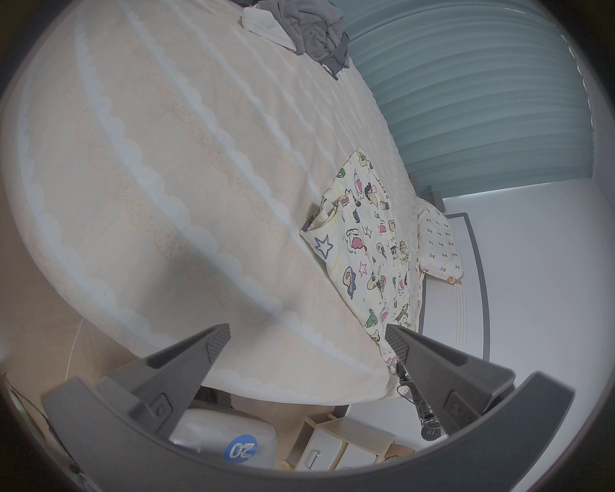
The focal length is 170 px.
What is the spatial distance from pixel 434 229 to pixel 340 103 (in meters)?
1.092

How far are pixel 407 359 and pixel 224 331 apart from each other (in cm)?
10.4

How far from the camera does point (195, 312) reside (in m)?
0.102

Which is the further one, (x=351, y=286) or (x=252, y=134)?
(x=351, y=286)

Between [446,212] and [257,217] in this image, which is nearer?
[257,217]

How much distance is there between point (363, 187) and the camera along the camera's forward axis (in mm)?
349

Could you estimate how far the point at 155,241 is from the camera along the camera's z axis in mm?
86

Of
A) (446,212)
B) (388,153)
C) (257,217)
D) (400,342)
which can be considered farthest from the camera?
(446,212)

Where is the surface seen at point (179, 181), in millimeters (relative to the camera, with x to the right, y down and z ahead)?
(-94, -48, 100)

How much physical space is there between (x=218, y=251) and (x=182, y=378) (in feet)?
0.299

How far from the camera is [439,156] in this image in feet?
3.791

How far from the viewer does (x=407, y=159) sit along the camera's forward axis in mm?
1295

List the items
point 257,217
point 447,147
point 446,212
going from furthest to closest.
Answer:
point 446,212, point 447,147, point 257,217

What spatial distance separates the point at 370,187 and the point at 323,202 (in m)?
0.229

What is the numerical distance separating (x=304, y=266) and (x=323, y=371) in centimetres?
15.2

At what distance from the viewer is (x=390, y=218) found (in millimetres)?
420

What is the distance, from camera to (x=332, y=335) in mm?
215

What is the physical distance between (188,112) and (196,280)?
0.143 m

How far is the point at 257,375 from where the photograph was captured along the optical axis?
130 mm

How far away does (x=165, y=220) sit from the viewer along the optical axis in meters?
0.092

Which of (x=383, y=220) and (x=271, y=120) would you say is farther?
(x=383, y=220)

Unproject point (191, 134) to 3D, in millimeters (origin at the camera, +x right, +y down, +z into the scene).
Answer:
(-96, -93, 105)

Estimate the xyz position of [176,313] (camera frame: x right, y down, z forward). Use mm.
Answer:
(-90, 47, 92)
